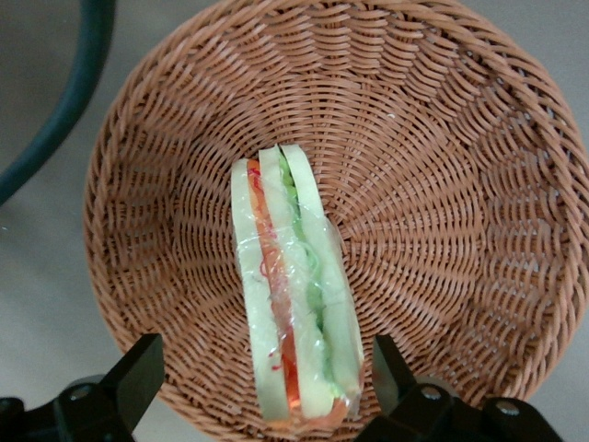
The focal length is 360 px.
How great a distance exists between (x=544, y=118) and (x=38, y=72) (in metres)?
0.331

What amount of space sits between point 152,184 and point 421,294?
0.196m

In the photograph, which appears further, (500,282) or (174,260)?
(174,260)

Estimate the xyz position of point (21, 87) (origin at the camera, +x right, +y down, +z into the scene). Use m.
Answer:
(-0.207, -0.104, 0.267)

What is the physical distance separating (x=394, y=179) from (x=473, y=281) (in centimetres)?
8.7

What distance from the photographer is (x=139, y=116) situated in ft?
0.682

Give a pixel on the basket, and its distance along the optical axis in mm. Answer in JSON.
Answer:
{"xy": [442, 202], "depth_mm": 227}

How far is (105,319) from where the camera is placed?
0.234 meters

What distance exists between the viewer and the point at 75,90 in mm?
262

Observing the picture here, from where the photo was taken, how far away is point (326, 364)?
0.481 ft

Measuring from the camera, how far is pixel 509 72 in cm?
17.2

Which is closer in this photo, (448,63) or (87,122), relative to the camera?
(448,63)

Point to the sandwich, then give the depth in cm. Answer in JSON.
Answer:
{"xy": [290, 295], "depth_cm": 16.3}

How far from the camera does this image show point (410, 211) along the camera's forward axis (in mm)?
231

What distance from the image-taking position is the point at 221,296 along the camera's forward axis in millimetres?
264

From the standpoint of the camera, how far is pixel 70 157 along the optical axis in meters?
0.273

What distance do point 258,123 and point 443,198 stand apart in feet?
0.422

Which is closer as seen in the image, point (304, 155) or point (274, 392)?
point (274, 392)

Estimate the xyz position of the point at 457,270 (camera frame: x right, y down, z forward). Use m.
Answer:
(0.106, 0.029, 0.235)
